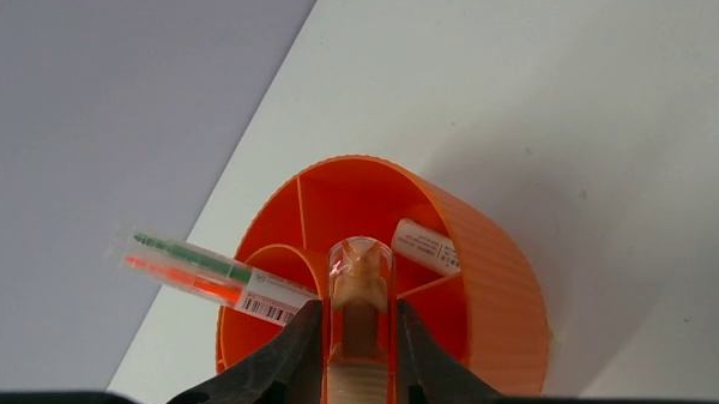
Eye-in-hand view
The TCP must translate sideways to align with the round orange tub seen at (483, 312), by 0.04 meters to the right.
